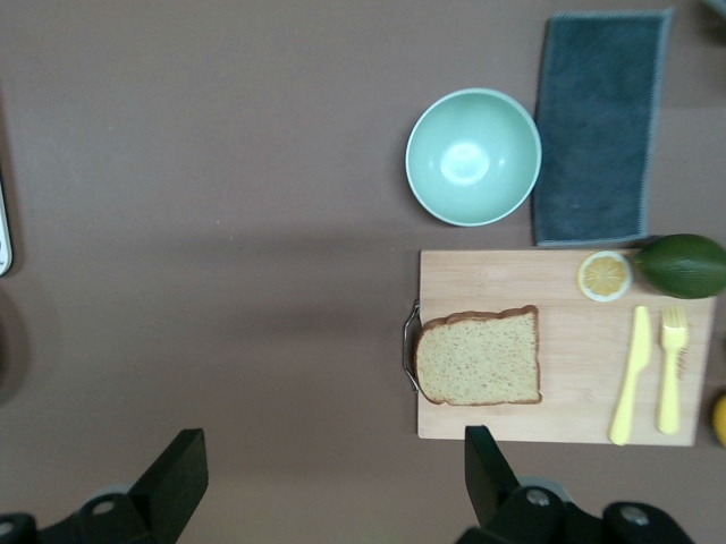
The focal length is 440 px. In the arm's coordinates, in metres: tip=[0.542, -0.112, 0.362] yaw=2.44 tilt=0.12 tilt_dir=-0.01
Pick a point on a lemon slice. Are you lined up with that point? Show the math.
Lemon slice: at (604, 274)
Where the gripper would land: (380, 266)
Offset right in the image ~ 0.251 m
Offset up in the image ~ -0.007 m
Image right, in the arm's axes = (cos(yaw), sin(yaw)) = (cos(2.44), sin(2.44)) = (-0.764, 0.645)
Image up, in the arm's axes = (-sin(yaw), cos(yaw)) = (-0.645, -0.764)
Move = offset right * image right + offset up * image up = 0.251 * (-0.764, 0.645) + (-0.007) * (-0.645, -0.764) = (-0.187, 0.167) m
Goal = tip + move = (0.542, -0.112) + (-0.187, 0.167) = (0.355, 0.055) m
Distance to move = sqrt((-0.187)**2 + 0.167**2) = 0.251 m
Lined up (within 0.02 m)? 0.251 >= 0.02, so no
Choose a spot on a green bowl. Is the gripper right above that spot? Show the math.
Green bowl: at (474, 146)
Where the gripper would land: (380, 266)
Offset right in the image ~ 0.103 m
Offset up in the image ~ 0.134 m
Image right, in the arm's axes = (cos(yaw), sin(yaw)) = (cos(2.44), sin(2.44)) = (-0.764, 0.645)
Image up, in the arm's axes = (-sin(yaw), cos(yaw)) = (-0.645, -0.764)
Move = offset right * image right + offset up * image up = 0.103 * (-0.764, 0.645) + 0.134 * (-0.645, -0.764) = (-0.165, -0.036) m
Goal = tip + move = (0.542, -0.112) + (-0.165, -0.036) = (0.377, -0.148) m
Distance to move = sqrt((-0.165)**2 + (-0.036)**2) = 0.169 m
Lined up (within 0.02 m)? 0.169 >= 0.02, so no
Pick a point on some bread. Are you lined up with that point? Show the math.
Bread: at (478, 357)
Where the gripper would land: (380, 266)
Offset right in the image ~ 0.112 m
Offset up in the image ~ -0.100 m
Image right, in the arm's axes = (cos(yaw), sin(yaw)) = (cos(2.44), sin(2.44)) = (-0.764, 0.645)
Image up, in the arm's axes = (-sin(yaw), cos(yaw)) = (-0.645, -0.764)
Move = offset right * image right + offset up * image up = 0.112 * (-0.764, 0.645) + (-0.100) * (-0.645, -0.764) = (-0.021, 0.149) m
Goal = tip + move = (0.542, -0.112) + (-0.021, 0.149) = (0.521, 0.037) m
Distance to move = sqrt((-0.021)**2 + 0.149**2) = 0.150 m
Lined up (within 0.02 m)? 0.150 >= 0.02, so no
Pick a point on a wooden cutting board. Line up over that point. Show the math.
Wooden cutting board: at (583, 333)
Where the gripper would land: (380, 266)
Offset right in the image ~ 0.235 m
Offset up in the image ~ -0.076 m
Image right, in the arm's axes = (cos(yaw), sin(yaw)) = (cos(2.44), sin(2.44)) = (-0.764, 0.645)
Image up, in the arm's axes = (-sin(yaw), cos(yaw)) = (-0.645, -0.764)
Move = offset right * image right + offset up * image up = 0.235 * (-0.764, 0.645) + (-0.076) * (-0.645, -0.764) = (-0.131, 0.210) m
Goal = tip + move = (0.542, -0.112) + (-0.131, 0.210) = (0.411, 0.098) m
Distance to move = sqrt((-0.131)**2 + 0.210**2) = 0.248 m
Lined up to begin with (within 0.02 m)? 0.248 >= 0.02, so no
